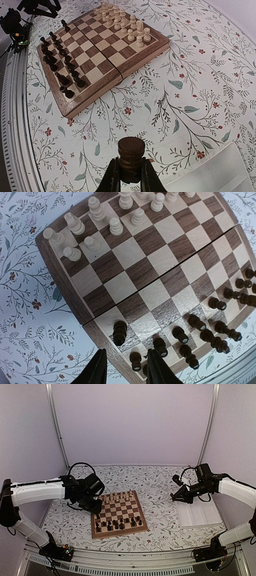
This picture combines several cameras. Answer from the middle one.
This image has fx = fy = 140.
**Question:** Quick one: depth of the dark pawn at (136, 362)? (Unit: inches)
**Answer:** 5.8 in

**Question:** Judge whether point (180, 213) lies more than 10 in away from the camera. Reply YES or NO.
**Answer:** NO

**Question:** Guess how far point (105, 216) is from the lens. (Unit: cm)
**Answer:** 15.2 cm

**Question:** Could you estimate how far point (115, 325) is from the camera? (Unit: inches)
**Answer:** 6.3 in

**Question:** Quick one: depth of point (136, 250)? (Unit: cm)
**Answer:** 15.8 cm

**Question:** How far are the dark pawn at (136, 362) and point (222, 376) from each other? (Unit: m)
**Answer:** 0.225 m

